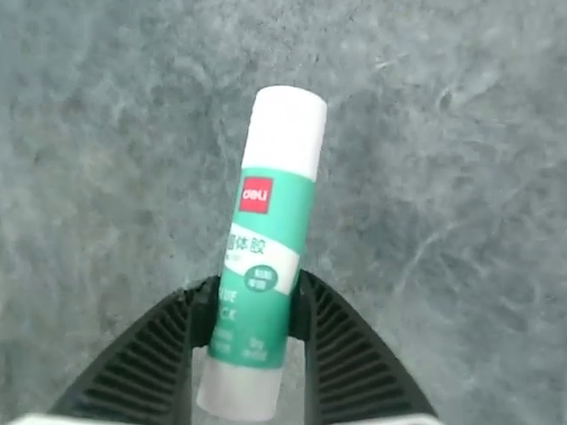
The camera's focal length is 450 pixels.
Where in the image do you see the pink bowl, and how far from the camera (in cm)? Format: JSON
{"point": null, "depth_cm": null}
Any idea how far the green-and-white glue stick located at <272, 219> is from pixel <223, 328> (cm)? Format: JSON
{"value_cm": 3.2}
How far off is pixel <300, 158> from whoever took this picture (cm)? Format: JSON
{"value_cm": 12.9}
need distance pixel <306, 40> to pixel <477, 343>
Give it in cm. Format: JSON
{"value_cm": 14.1}
